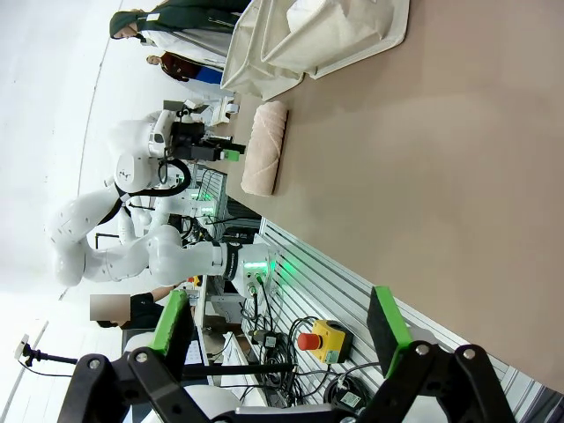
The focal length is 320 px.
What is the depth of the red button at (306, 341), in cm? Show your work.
Physical size ≈ 4.9 cm
Opposite edges: (297, 341), (321, 341)
Size in pixels = 321 - 297 = 24 px
Depth = focal length × physical size / size in pixels = 320 × 4.9 / 24 = 65.3 cm
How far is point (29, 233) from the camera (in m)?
4.094
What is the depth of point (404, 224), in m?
0.352
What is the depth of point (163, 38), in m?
1.692
